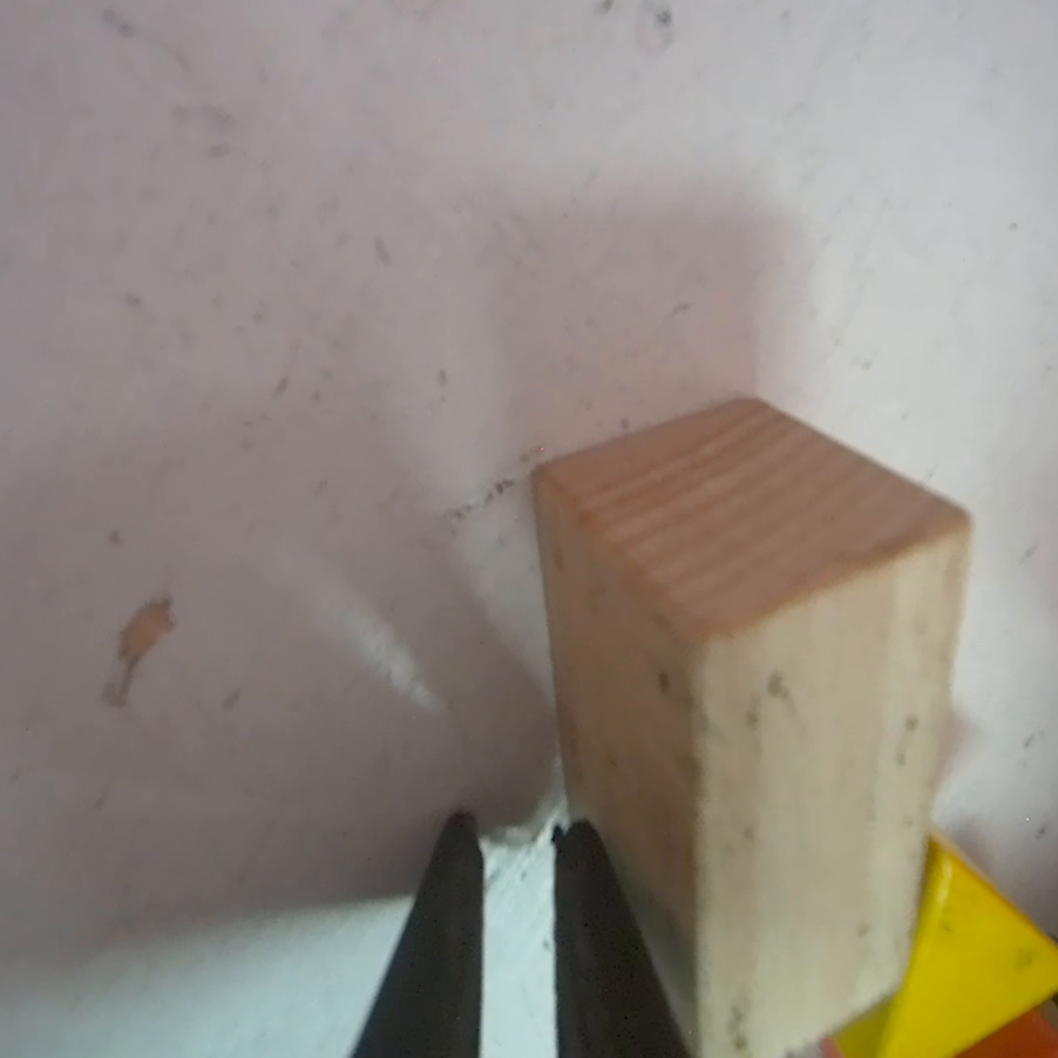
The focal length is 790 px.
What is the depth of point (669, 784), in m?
0.07
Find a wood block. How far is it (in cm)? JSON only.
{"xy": [753, 568], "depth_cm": 6.4}
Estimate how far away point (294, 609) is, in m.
0.08
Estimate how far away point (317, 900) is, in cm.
9.0
